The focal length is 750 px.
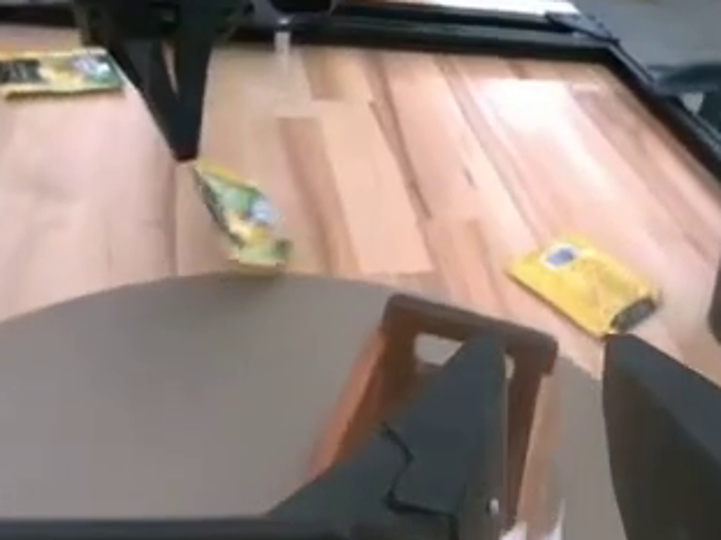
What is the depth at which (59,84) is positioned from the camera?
21.20 inches

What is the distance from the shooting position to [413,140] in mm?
540

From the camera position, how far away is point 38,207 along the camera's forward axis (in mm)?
432

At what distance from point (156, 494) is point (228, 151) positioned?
25.5cm

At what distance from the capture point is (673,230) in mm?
484

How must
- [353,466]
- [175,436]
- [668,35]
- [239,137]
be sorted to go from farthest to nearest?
[668,35]
[239,137]
[175,436]
[353,466]

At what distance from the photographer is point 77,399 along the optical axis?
1.090 feet

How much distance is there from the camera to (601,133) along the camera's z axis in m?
0.588

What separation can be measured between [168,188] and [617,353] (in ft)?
1.286

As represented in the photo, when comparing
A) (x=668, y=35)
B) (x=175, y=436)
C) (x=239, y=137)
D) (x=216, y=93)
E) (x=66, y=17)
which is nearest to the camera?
(x=175, y=436)

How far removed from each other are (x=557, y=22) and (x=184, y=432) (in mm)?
582

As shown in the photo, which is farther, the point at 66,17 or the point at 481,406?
the point at 66,17

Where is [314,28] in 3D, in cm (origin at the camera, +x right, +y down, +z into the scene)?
(-3.8, -20.5, 64.8)

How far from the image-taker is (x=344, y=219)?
0.454m

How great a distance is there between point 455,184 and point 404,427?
435 mm

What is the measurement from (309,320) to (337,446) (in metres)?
0.125

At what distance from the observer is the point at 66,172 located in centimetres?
46.1

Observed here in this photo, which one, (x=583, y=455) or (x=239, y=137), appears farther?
(x=239, y=137)

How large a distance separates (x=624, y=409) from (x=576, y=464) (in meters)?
0.245

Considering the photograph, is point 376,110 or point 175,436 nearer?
point 175,436

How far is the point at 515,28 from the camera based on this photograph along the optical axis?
723 mm

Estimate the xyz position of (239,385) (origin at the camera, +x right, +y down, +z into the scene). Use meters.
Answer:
(-0.051, 0.050, 0.345)

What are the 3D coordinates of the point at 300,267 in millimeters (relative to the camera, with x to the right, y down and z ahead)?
(-30, -2, 414)
